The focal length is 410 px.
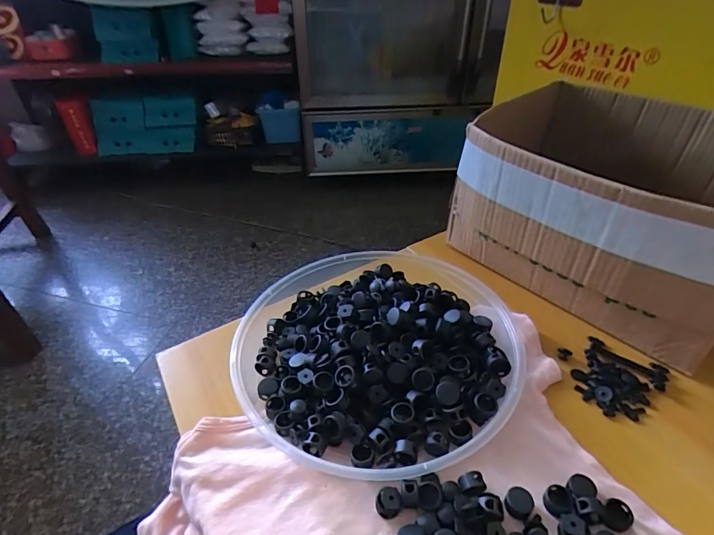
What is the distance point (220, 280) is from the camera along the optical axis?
50.24 inches

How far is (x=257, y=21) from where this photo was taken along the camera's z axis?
51.69 inches

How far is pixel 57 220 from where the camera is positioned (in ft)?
4.770

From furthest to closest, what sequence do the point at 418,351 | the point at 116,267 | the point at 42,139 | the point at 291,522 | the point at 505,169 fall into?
1. the point at 42,139
2. the point at 116,267
3. the point at 505,169
4. the point at 418,351
5. the point at 291,522

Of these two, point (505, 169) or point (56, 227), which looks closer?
point (505, 169)

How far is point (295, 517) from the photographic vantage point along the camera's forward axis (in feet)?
0.894

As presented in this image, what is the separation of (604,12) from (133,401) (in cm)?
110.9

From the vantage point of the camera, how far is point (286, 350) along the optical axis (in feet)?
1.205

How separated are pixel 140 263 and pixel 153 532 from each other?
1165 mm

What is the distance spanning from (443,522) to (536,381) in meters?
0.137

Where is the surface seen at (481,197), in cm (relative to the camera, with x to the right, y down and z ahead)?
(12.6, -7.1, 41.3)

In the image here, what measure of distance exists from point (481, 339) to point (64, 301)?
128.8 centimetres

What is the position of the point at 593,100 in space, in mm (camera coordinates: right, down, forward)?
(286, -202, 497)

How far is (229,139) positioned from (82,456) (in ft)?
3.878

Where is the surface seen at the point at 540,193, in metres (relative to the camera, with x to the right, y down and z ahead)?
(0.158, -0.064, 0.354)

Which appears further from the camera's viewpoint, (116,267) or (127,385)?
(116,267)

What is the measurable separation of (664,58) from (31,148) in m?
1.985

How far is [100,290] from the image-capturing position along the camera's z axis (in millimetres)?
1233

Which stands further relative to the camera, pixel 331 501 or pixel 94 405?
pixel 94 405

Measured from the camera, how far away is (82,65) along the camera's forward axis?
4.360 ft

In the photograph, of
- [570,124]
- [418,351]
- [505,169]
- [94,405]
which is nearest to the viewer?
[418,351]

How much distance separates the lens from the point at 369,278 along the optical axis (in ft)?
1.372

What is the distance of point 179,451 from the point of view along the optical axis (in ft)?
1.013
